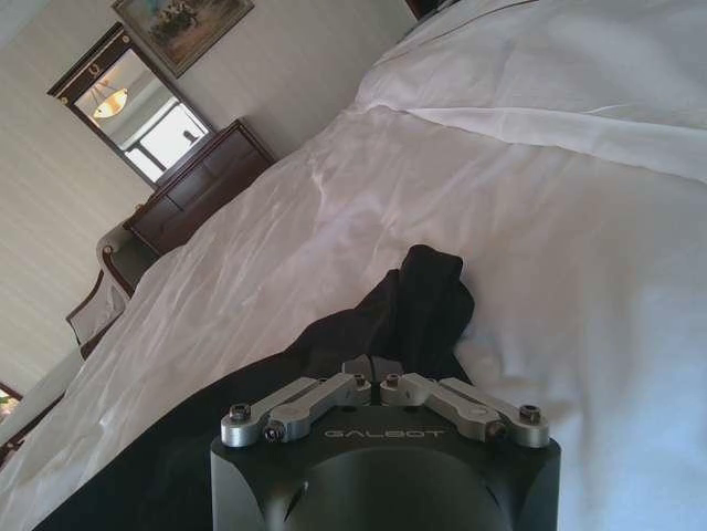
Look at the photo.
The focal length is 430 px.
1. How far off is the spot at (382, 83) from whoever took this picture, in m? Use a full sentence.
The depth of the spot at (382, 83) is 1.053 m.
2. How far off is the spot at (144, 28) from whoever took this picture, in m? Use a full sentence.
The depth of the spot at (144, 28) is 3.148 m.
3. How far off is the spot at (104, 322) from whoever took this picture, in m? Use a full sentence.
The depth of the spot at (104, 322) is 3.201 m.
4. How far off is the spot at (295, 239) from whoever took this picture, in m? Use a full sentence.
The depth of the spot at (295, 239) is 0.745 m.
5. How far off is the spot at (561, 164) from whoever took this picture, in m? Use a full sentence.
The depth of the spot at (561, 164) is 0.356 m.
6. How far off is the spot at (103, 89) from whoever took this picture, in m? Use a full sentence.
The depth of the spot at (103, 89) is 3.227 m.
